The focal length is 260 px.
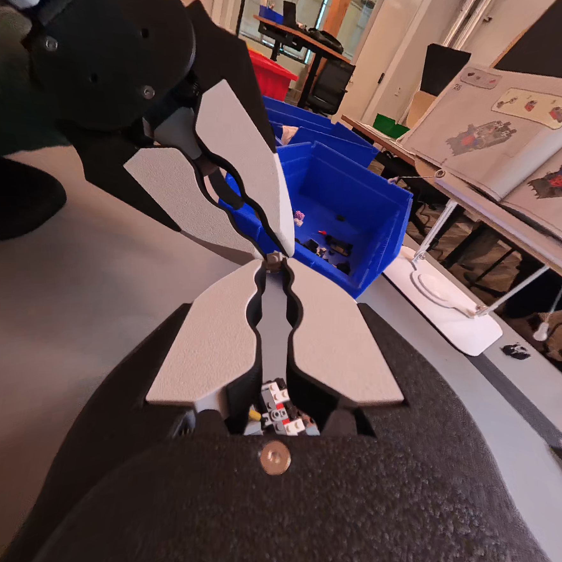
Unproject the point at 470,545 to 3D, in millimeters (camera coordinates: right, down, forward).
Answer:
(29, 41, 41)

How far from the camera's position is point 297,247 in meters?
0.300

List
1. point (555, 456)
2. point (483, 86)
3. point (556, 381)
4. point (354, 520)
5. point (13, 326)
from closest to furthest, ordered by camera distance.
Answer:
point (354, 520) < point (13, 326) < point (555, 456) < point (483, 86) < point (556, 381)

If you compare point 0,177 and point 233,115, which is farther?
point 0,177

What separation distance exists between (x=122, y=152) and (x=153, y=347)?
0.102 meters

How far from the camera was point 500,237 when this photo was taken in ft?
4.976

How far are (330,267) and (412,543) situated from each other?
26.4 centimetres

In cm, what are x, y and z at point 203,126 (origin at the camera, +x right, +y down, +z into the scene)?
(-3.8, -7.5, 12.2)

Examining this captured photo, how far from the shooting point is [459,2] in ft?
12.277

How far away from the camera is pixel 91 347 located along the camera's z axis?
0.191 m

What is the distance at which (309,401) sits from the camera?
0.072 metres

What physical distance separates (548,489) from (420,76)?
5.868 metres

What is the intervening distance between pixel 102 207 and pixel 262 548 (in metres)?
0.362

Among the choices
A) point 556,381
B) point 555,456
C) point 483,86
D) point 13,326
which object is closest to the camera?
point 13,326

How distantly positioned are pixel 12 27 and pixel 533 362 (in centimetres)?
69.0

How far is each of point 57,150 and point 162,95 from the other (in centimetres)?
35.3

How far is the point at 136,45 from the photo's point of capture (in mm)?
110

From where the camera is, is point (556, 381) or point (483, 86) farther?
point (556, 381)

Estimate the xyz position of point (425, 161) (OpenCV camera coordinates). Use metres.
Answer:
(0.226, -0.189, 0.405)

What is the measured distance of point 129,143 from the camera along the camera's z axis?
0.121m

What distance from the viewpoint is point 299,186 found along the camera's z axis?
54.0cm

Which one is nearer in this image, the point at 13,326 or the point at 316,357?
the point at 316,357

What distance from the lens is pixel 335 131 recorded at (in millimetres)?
809
